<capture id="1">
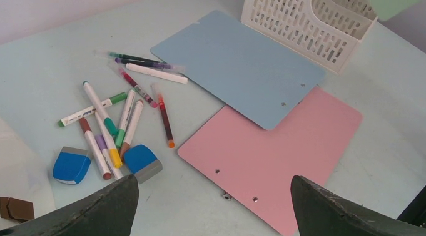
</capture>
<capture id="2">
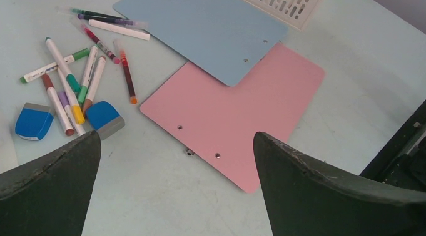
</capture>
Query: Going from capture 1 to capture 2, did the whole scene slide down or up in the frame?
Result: up
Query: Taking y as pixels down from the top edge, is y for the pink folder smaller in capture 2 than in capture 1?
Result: yes
